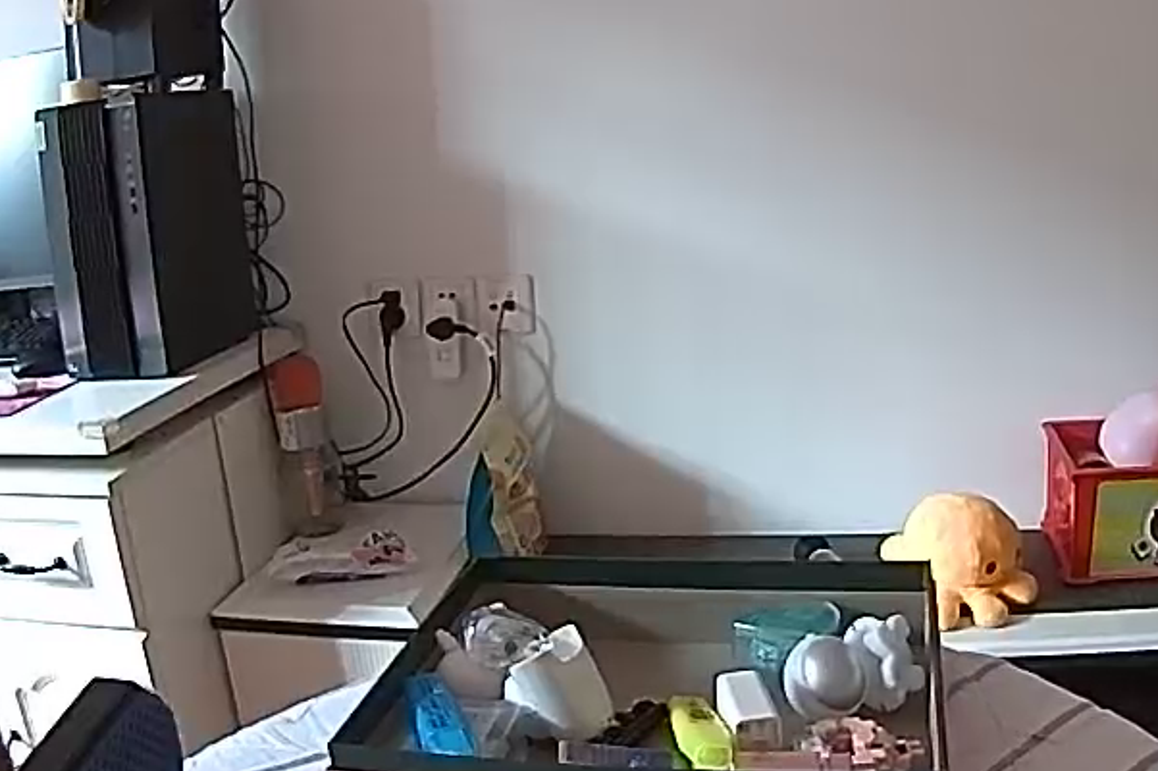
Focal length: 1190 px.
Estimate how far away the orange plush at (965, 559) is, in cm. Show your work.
Real size: about 17.6 cm
Opposite edges: (919, 502), (1010, 614)
Apparent size = sqrt((1010 - 919)^2 + (614 - 502)^2) = 144 px
Distance = focal length * real size / apparent size = 1190 * 17.6 / 144 = 145.4 cm
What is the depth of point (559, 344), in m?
1.668
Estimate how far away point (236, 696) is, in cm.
143.5
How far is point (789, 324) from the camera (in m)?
1.623
